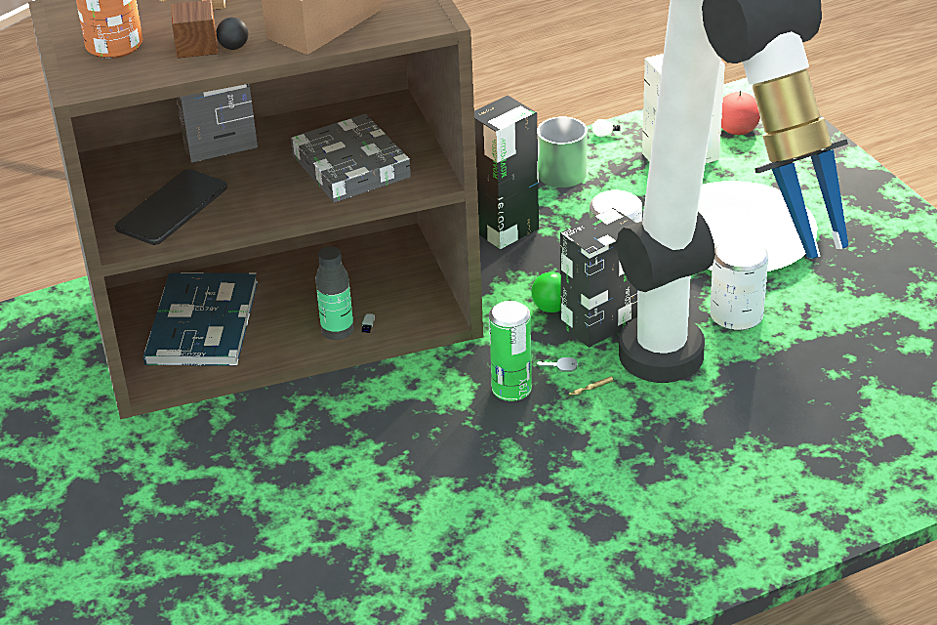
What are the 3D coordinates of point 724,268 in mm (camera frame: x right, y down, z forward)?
(344, -60, 2375)

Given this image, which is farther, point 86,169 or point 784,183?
point 86,169

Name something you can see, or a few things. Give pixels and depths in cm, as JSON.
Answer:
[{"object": "mug", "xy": [562, 151], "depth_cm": 268.0}]

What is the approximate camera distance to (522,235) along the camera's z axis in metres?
2.620

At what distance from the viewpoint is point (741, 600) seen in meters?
2.050

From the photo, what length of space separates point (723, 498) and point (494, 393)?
1.133 feet

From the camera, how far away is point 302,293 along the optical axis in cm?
250.9

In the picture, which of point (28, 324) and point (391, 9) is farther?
point (28, 324)

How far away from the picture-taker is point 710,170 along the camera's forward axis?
2743mm

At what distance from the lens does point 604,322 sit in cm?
241.0

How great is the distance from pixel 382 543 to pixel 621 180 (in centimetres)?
83.5

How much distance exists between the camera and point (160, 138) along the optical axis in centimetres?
241.1

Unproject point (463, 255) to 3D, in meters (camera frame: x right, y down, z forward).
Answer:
(-0.007, -0.077, 2.378)

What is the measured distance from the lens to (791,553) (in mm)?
2105

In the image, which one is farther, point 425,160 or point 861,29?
point 861,29

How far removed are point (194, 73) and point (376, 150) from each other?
31.1 cm

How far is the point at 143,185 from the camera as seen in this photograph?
232.3cm

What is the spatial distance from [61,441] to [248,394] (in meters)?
0.252
